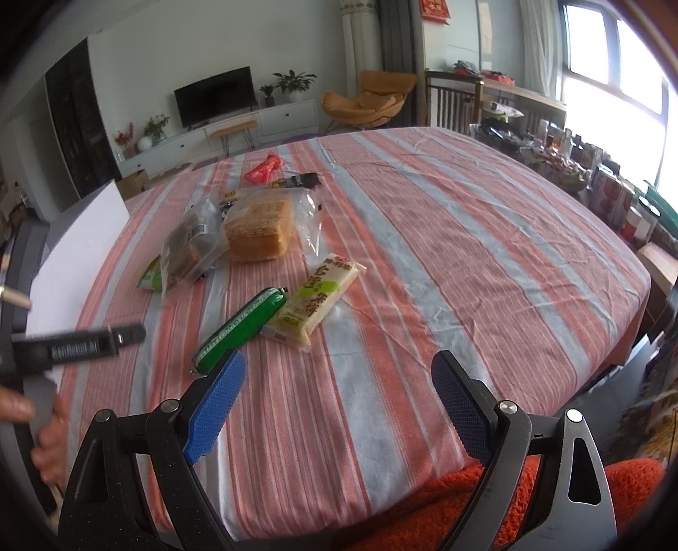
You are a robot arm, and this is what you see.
I'd like to know which is nearer the camera: point x=311, y=62 or point x=521, y=237.
a: point x=521, y=237
b: point x=311, y=62
a: point x=521, y=237
So how far away from us is point x=209, y=340 in this picture?
a: 3.3 in
b: 7.0 in
b: 7.0 in
Report the point-to-point distance between point x=330, y=459 and point x=139, y=212.
a: 15.9 in
b: 51.8 in
c: 34.9 in
d: 23.5 in
d: 23.5 in
Of point x=330, y=459 and point x=139, y=212, which is a longer way from the camera?
a: point x=139, y=212
b: point x=330, y=459
a: point x=139, y=212
Depth of point x=131, y=141 from the viewer?
a: 29.5 in
b: 78.5 in
c: 18.1 in
d: 48.1 in
b: 78.5 in
Camera-to-point x=317, y=98 range?
a: 205.0 in
b: 979.7 in
c: 93.8 in
d: 448.2 in
c: 93.8 in
How far apart, point to point, are point x=311, y=62 and point x=521, y=237?
a: 60.2 in
b: 227.4 in
c: 117.1 in
d: 442.0 in
c: 117.1 in
